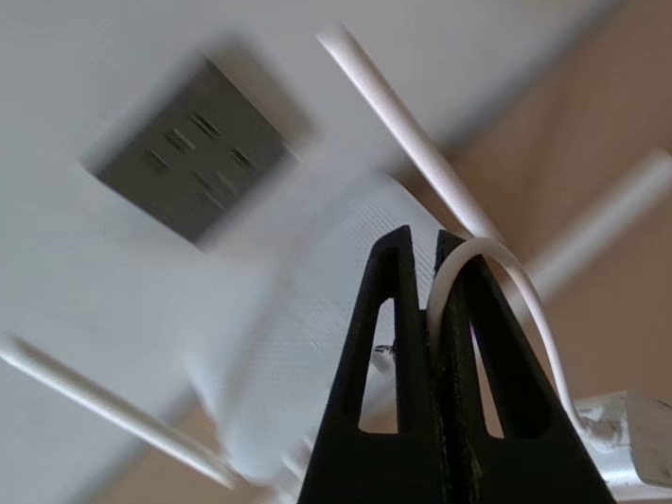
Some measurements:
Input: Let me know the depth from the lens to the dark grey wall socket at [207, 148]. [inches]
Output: 13.8 inches
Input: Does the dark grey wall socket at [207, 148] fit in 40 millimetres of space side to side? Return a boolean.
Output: false
